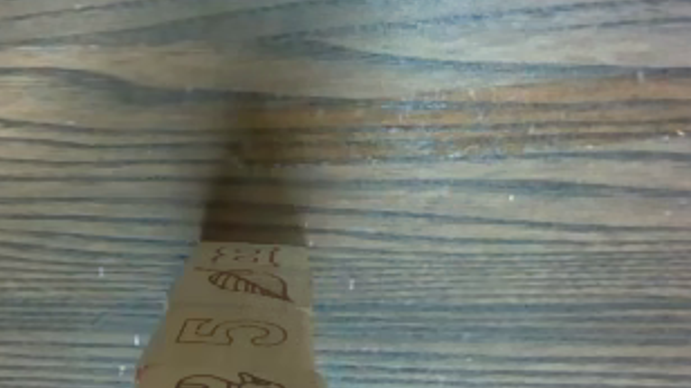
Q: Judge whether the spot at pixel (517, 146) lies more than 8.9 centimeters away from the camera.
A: yes
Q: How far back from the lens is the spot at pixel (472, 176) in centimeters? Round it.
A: 20 centimeters
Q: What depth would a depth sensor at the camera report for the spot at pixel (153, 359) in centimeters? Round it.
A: 12 centimeters
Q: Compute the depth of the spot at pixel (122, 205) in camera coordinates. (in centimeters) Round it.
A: 20 centimeters
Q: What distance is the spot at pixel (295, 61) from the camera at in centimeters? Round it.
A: 20 centimeters
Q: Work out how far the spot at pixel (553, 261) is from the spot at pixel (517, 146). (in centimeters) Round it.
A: 3 centimeters
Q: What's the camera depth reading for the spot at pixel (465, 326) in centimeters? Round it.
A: 21 centimeters
